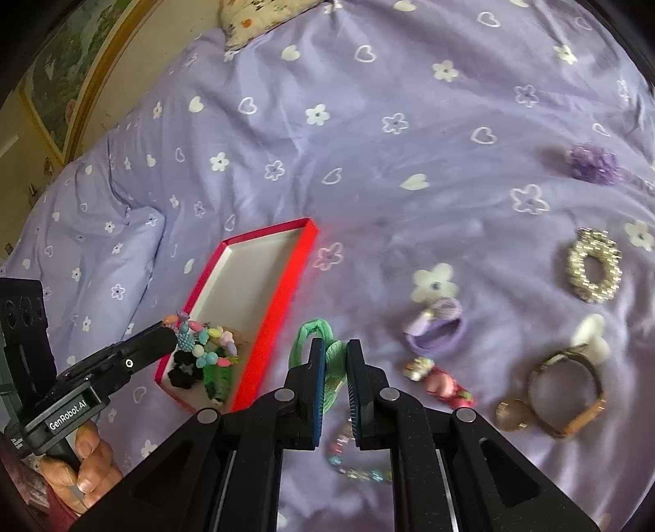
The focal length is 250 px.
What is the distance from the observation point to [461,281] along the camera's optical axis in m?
0.193

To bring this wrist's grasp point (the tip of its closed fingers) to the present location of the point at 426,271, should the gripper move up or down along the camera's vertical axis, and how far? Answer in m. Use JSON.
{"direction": "up", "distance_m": 0.045}

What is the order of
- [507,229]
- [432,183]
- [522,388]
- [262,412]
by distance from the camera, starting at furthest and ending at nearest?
[432,183] → [507,229] → [522,388] → [262,412]

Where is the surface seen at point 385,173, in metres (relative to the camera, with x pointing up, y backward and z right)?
(0.149, -0.326, 0.073)

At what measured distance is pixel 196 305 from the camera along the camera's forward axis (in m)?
0.388

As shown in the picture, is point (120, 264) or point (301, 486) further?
point (120, 264)

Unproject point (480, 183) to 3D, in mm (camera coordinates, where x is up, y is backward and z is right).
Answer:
(111, -237, 169)

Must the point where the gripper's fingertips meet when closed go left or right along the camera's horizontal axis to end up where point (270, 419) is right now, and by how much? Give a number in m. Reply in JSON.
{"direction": "left", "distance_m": 0.020}

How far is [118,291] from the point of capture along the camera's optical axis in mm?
509

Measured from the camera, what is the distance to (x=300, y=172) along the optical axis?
16.99 inches

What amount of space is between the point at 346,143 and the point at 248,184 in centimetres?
21.5

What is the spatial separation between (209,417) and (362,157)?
1.297 ft

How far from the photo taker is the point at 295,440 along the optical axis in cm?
6.5

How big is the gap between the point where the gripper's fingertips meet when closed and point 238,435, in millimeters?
73

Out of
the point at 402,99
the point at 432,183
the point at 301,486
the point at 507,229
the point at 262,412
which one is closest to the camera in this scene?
the point at 262,412

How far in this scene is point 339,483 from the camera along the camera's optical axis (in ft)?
0.446

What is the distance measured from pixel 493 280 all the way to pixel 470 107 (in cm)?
31.3

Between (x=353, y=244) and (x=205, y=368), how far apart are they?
0.803ft

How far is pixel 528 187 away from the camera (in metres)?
0.200

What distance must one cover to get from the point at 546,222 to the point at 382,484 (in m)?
0.259

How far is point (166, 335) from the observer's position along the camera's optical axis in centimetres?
13.8

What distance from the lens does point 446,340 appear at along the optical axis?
16.9 centimetres

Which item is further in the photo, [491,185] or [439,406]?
[491,185]

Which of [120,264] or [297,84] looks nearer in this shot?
[297,84]

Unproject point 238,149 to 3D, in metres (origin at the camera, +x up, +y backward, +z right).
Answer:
(0.274, -0.451, -0.198)

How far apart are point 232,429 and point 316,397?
0.031 m

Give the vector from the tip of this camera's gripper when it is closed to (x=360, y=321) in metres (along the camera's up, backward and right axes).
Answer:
(-0.001, -0.100, 0.024)
